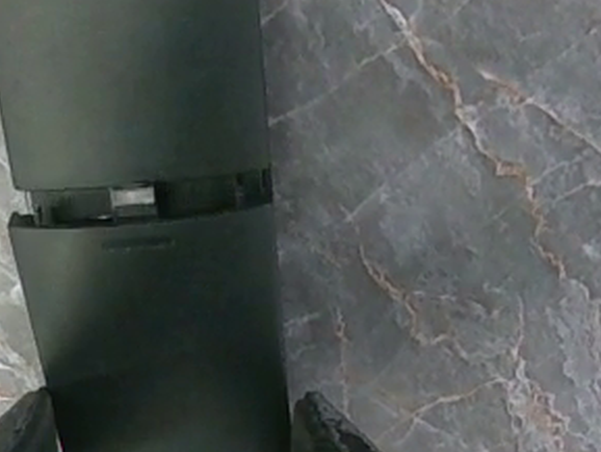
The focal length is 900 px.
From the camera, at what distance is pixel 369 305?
15.4 centimetres

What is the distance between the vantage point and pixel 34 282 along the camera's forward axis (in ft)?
0.432

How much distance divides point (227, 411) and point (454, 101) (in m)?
0.060

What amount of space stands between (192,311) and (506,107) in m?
0.059

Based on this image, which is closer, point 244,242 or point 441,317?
point 244,242

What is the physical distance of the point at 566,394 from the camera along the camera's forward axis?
16.6 centimetres

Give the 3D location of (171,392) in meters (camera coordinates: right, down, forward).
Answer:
(-0.020, 0.026, 0.136)

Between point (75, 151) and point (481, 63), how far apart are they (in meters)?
0.063

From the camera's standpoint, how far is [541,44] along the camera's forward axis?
14.5 cm

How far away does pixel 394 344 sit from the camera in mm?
157

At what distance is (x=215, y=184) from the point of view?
0.132 m

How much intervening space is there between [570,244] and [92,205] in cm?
8.0

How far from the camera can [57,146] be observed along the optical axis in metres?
0.126

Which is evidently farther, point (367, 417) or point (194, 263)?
point (367, 417)

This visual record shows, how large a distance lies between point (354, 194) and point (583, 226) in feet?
0.128

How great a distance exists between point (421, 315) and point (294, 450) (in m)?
0.038

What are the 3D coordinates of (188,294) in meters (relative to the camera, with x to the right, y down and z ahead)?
(-0.017, 0.010, 0.132)

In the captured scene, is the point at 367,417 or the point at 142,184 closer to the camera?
the point at 142,184

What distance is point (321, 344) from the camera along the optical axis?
6.12 inches

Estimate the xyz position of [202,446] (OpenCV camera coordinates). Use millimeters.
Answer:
(-16, 35, 140)

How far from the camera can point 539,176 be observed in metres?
0.152
